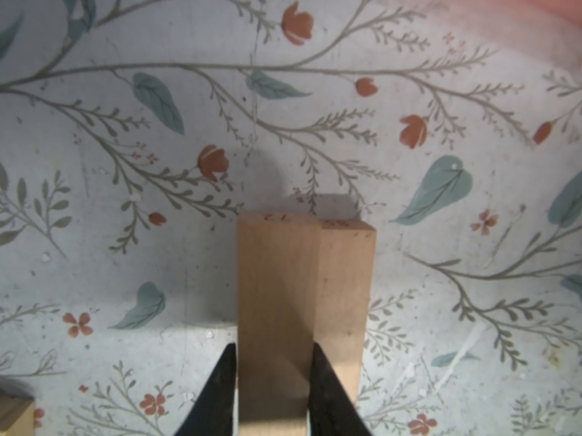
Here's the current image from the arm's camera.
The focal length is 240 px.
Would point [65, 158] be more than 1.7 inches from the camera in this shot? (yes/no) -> Yes.
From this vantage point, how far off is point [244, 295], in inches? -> 3.0
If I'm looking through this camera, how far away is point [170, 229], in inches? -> 3.7
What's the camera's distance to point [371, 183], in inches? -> 4.0
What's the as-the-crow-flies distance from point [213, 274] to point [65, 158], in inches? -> 2.7
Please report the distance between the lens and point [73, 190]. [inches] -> 3.4
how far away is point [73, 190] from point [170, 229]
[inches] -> 1.5
